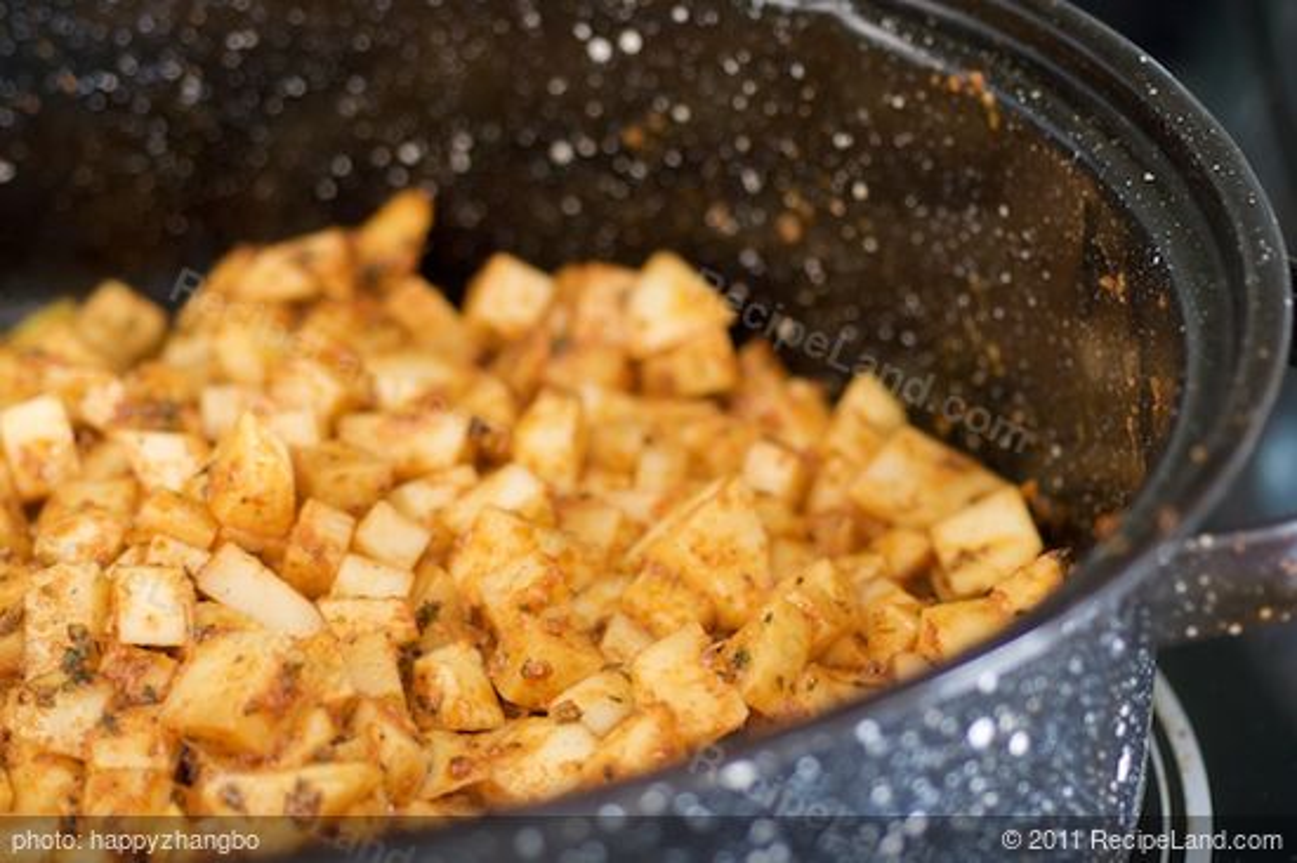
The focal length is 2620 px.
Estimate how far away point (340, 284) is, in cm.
53.1
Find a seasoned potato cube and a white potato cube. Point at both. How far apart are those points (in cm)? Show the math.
Seasoned potato cube: pixel (288, 791), depth ≈ 36.9 cm
White potato cube: pixel (255, 593), depth ≈ 42.9 cm
Offset in the image plane ≈ 2.8 cm
Depth offset = 42.9 − 36.9 = 6.0 cm
Total distance = √(offset in the image plane² + depth offset²) = √(2.8² + 6.0²) = 6.6 cm
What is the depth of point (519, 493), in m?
0.463
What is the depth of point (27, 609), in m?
0.424
